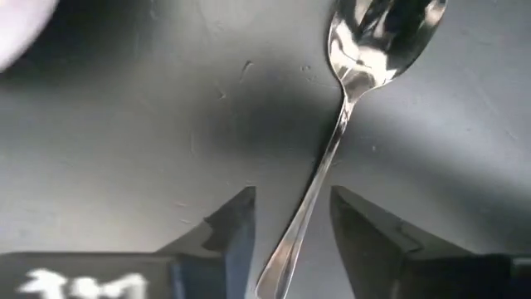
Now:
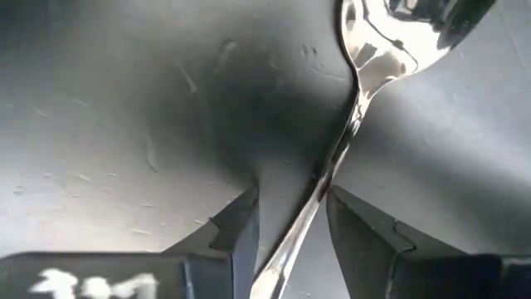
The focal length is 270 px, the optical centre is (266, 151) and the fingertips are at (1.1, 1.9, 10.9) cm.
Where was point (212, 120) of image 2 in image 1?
[237, 119]
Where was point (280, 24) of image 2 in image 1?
[284, 51]
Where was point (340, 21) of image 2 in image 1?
[327, 46]
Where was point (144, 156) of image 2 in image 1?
[188, 149]
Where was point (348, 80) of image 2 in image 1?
[335, 87]
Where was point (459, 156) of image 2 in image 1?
[439, 154]
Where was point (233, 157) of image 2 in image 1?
[251, 149]
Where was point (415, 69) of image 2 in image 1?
[383, 81]
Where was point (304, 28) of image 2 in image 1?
[302, 52]
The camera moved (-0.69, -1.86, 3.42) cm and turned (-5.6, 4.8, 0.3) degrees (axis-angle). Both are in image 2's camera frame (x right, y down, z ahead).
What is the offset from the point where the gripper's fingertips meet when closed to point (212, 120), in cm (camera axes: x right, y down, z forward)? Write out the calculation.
Match in image 1: (237, 119)
Lens distortion: small
Corrected for the turn = (237, 119) rotated by (5.6, -4.8, -0.3) degrees = (213, 91)
Disparity in y = 91 − 120 = -29 px
Pixels from centre = 91 − 151 = -60 px
Depth = (focal length × move down − pixels from centre × move ahead) ÷ disparity = (270 × (-1.86) − (-60) × 3.42) ÷ (-29) = (-502.2 − (-205.2)) ÷ (-29) = -297 ÷ (-29) = 10.2 cm
Right of the camera = (x − centre x) × depth ÷ focal length = (212 − 266) × 10.2 ÷ 270 = -2.0 cm
Down from the camera = (y − centre y) × depth ÷ focal length = (120 − 151) × 10.2 ÷ 270 = -1.2 cm
Offset = (right, down, depth) − fingertips = (-2.0, -1.2, 10.2) − (1.1, 1.9, 10.9) = (-3.1, -3.1, -0.7) cm
Between the fingers? no
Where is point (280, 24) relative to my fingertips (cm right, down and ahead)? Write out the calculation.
Match in image 1: (284, 51)
Lens distortion: small
Corrected for the turn = (284, 51) rotated by (5.6, -4.8, -0.3) degrees = (261, 20)
Disparity in x = 261 − 280 = -19 px
Pixels from centre = 261 − 266 = -5 px
Depth = (focal length × move right − pixels from centre × move ahead) ÷ disparity = (270 × (-0.69) − (-5) × 3.42) ÷ (-19) = (-186.3 − (-17.1)) ÷ (-19) = -169.2 ÷ (-19) = 8.9 cm
Right of the camera = (x − centre x) × depth ÷ focal length = (280 − 266) × 8.9 ÷ 270 = 0.5 cm
Down from the camera = (y − centre y) × depth ÷ focal length = (24 − 151) × 8.9 ÷ 270 = -4.2 cm
Offset = (right, down, depth) − fingertips = (0.5, -4.2, 8.9) − (1.1, 1.9, 10.9) = (-0.6, -6.1, -2.0) cm
Between the fingers? no
